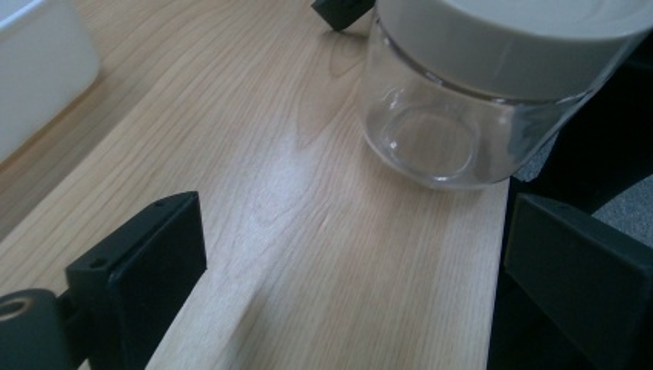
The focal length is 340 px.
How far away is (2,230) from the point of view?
13.9cm

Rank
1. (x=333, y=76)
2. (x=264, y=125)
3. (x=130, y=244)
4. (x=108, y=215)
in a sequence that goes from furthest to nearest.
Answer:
1. (x=333, y=76)
2. (x=264, y=125)
3. (x=108, y=215)
4. (x=130, y=244)

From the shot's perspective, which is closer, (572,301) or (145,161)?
(572,301)

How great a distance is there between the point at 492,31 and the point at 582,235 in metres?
0.05

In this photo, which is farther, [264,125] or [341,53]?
[341,53]

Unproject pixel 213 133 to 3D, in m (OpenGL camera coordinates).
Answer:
(-0.058, 0.026, -0.170)

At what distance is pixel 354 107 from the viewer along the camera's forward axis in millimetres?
182

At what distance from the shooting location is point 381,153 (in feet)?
0.48

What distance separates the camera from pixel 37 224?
141 millimetres

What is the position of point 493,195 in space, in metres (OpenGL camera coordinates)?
(0.078, -0.005, -0.156)

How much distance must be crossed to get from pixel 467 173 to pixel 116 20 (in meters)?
0.23

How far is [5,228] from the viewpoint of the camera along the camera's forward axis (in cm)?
13.9

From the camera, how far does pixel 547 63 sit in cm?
8.6

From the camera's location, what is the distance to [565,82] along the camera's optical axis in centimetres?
9.1

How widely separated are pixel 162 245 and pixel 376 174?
107mm

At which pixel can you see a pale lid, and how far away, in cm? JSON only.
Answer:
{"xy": [530, 37], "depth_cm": 8.2}

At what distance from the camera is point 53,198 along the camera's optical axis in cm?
14.7

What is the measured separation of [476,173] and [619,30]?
6.1 cm
